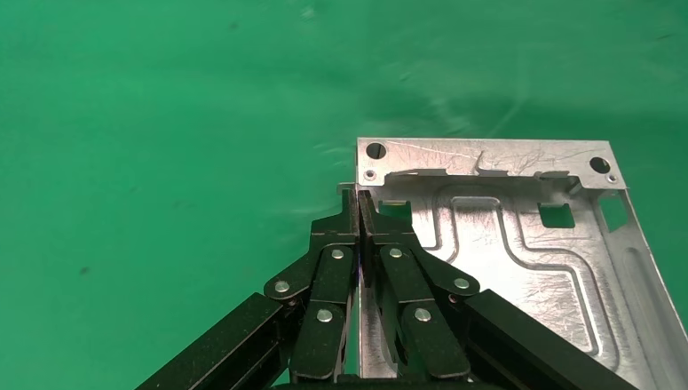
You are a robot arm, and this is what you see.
In camera coordinates, pixel (123, 4) has a depth of 18.7 centimetres.
From the viewpoint of this photo, pixel (59, 78) is 19.3 centimetres away.
Between pixel (554, 108) and pixel (149, 363), the object deeper in the scene is pixel (149, 363).
The camera sees pixel (183, 24) at a depth of 18.5 centimetres.
The camera sees pixel (686, 119) at a depth of 17.1 centimetres.
The Euclidean distance from pixel (554, 108) to pixel (686, 119) measures 5.6 centimetres.
